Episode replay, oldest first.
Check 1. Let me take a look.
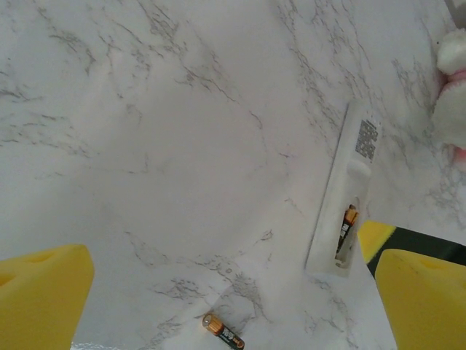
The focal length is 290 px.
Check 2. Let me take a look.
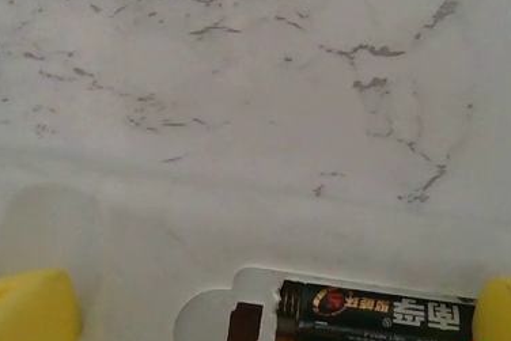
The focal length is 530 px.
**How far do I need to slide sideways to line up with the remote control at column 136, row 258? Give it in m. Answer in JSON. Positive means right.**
{"right_m": -0.027}

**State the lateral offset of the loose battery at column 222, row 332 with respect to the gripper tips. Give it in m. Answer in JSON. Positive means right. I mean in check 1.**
{"right_m": -0.009}

